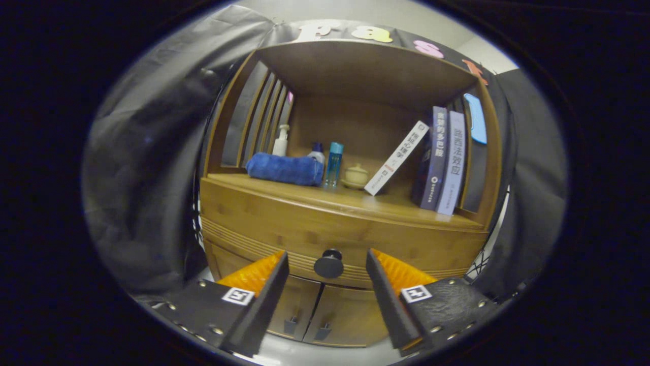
Q1. distance camera the surface at [314, 244]
Measure in inches. Just the number.
A1. 8.7

Q2. Say the depth of the surface at [390, 96]. Measure in inches. Just the number.
A2. 17.7

Q3. In terms of distance from the camera, does the surface at [339, 249] exceed the surface at [253, 159]? Return a boolean.
A3. false

